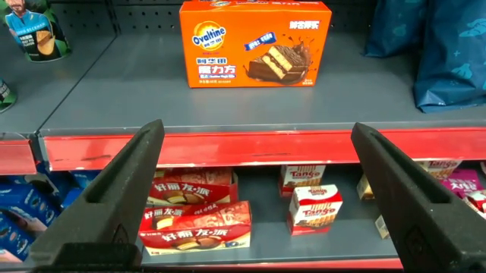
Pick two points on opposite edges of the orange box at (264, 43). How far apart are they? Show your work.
Real span ≈ 17.4 cm
Opposite edges: (183, 43), (323, 43)
Span in pixels = 323 − 183 = 140 px
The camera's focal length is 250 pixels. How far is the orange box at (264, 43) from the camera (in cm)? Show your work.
Depth = focal length × real span ÷ span in pixels = 250 × 17.4 ÷ 140 = 31.1 cm
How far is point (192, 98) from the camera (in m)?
0.33
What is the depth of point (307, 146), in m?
0.29
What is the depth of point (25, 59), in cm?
42.4
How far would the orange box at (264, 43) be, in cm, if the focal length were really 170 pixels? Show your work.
Depth = focal length × real span ÷ span in pixels = 170 × 17.4 ÷ 140 = 21.1 cm
